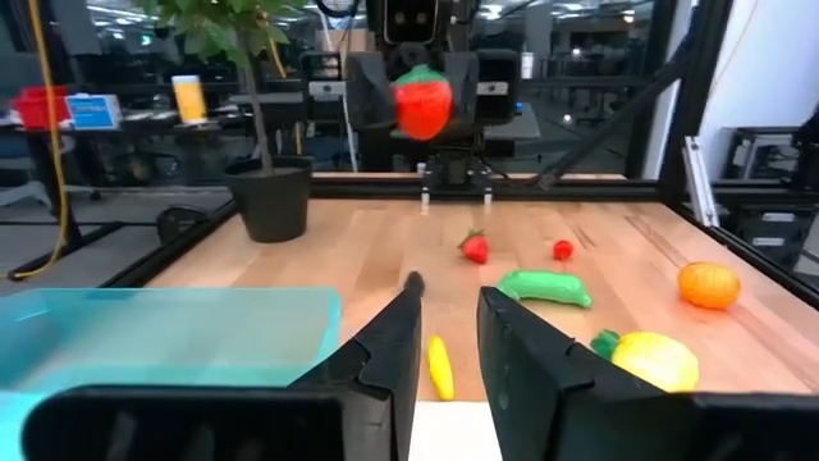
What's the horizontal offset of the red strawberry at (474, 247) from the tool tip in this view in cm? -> 6.3cm right
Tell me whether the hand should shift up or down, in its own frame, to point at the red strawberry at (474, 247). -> down
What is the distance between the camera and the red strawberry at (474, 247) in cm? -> 51.1cm
